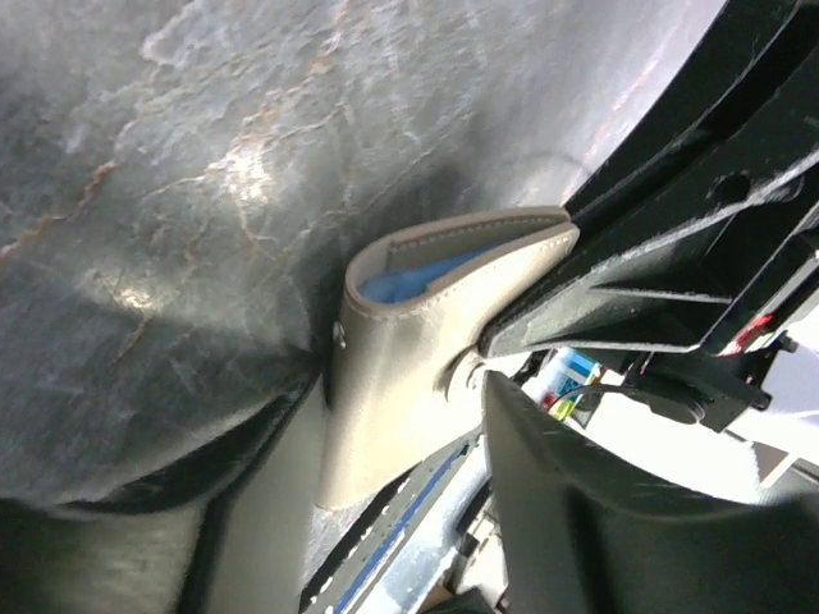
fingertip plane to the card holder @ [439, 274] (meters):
0.01
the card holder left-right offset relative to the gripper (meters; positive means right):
0.01
